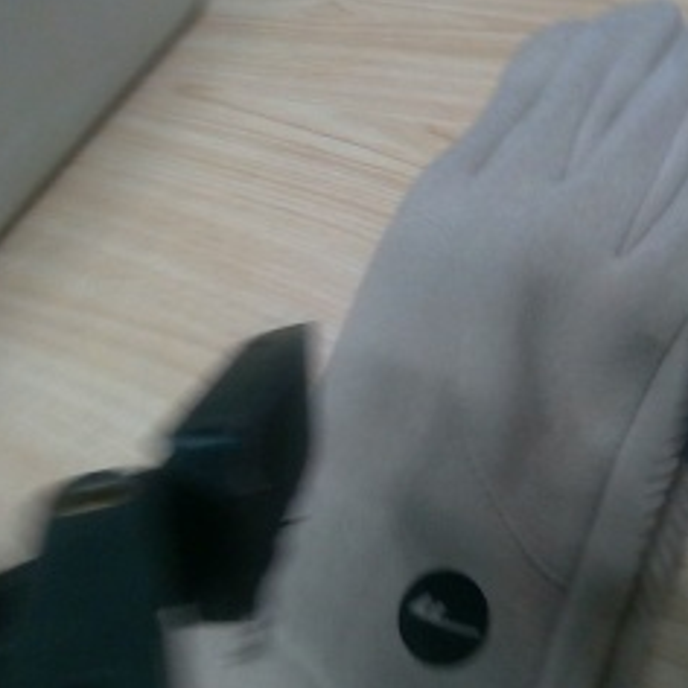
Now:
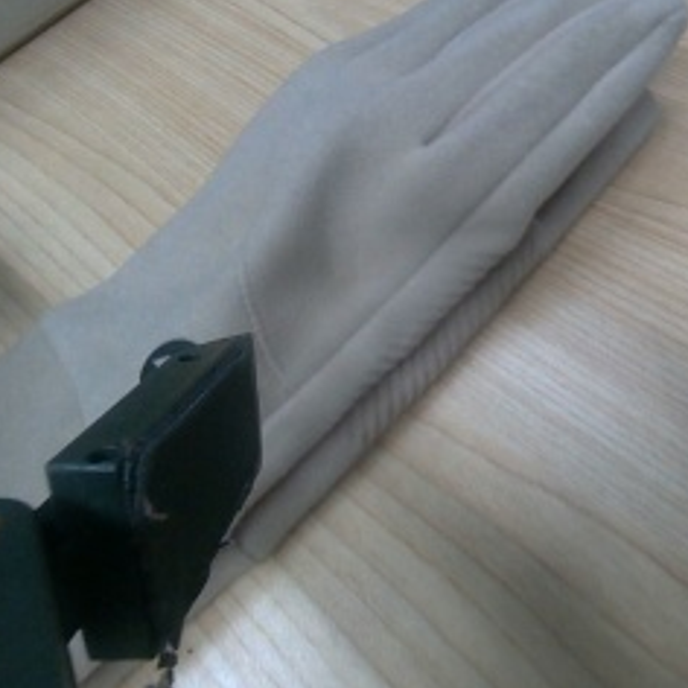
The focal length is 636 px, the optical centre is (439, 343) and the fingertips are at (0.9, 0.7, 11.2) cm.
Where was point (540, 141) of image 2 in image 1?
out of view
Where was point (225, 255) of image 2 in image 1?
[433, 444]
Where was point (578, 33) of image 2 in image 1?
out of view
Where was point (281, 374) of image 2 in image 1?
[547, 568]
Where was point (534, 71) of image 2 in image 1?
out of view
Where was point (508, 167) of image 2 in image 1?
out of view
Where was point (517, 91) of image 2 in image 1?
out of view
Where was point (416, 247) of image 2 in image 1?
[638, 373]
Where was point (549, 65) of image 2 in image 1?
out of view
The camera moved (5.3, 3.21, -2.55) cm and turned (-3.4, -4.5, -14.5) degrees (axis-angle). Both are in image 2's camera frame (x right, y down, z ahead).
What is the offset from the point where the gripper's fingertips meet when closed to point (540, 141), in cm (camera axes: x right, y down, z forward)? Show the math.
In image 1: out of view, so can't triangulate
Depth ≈ 15.2 cm
Right of the camera = (x − centre x) × depth ÷ focal length = (540 − 439) × 15.2 ÷ 636 = 2.4 cm
Down from the camera = (y − centre y) × depth ÷ focal length = (141 − 343) × 15.2 ÷ 636 = -4.8 cm
Offset = (right, down, depth) − fingertips = (2.4, -4.8, 15.2) − (0.9, 0.7, 11.2) = (1.5, -5.5, 4.0) cm
Between the fingers? no
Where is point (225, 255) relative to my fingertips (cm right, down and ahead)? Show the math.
In image 1: (433, 444)
Lens distortion: small
With the camera's turn undone = (433, 444) rotated by (3.4, 4.5, 14.5) degrees = (462, 408)
Disparity in x = 462 − 225 = 237 px
Pixels from centre = 462 − 439 = 23 px
Depth = (focal length × move right − pixels from centre × move ahead) ÷ disparity = (636 × 5.3 − 23 × (-2.55)) ÷ 237 = (3370.8 − (-58.65)) ÷ 237 = 3429.45 ÷ 237 = 14.5 cm
Right of the camera = (x − centre x) × depth ÷ focal length = (225 − 439) × 14.5 ÷ 636 = -4.9 cm
Down from the camera = (y − centre y) × depth ÷ focal length = (255 − 343) × 14.5 ÷ 636 = -2.0 cm
Offset = (right, down, depth) − fingertips = (-4.9, -2.0, 14.5) − (0.9, 0.7, 11.2) = (-5.8, -2.7, 3.3) cm
Between the fingers? no
